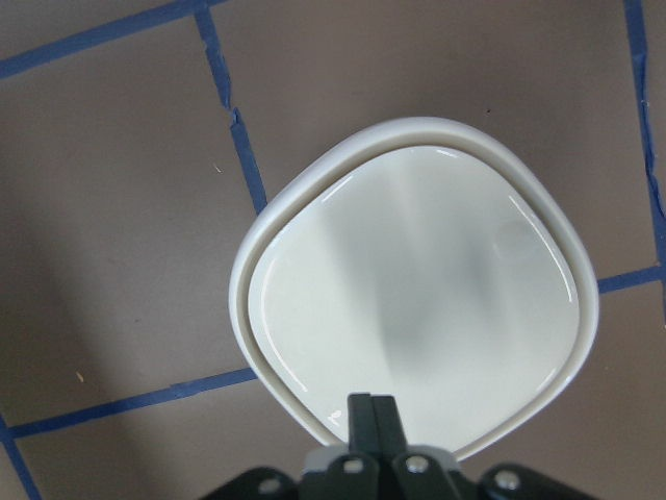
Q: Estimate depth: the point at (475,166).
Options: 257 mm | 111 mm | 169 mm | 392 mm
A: 169 mm
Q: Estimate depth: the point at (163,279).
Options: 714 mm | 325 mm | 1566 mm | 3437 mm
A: 325 mm
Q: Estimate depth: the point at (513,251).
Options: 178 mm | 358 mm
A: 178 mm
